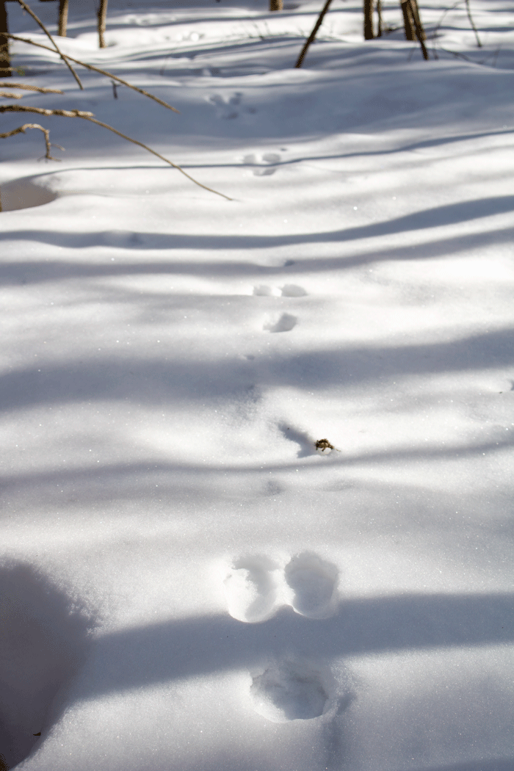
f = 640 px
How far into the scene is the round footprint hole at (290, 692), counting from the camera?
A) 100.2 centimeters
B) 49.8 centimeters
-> A
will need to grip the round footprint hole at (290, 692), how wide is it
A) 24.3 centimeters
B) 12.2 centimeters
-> B
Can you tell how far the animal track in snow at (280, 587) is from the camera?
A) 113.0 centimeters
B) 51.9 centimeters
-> A
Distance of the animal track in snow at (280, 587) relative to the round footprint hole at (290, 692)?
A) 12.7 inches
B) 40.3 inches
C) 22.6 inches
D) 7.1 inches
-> D
